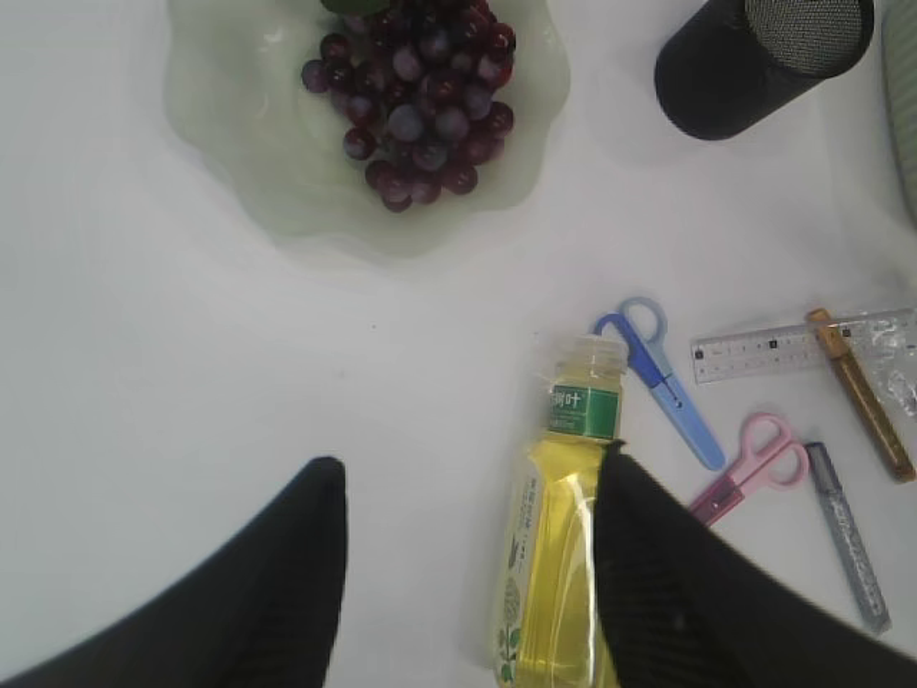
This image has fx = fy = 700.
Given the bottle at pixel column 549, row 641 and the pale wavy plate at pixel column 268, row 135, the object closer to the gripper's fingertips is the bottle.
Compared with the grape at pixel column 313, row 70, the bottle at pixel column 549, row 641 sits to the right in the photo.
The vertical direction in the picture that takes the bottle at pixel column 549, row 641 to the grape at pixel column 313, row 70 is up.
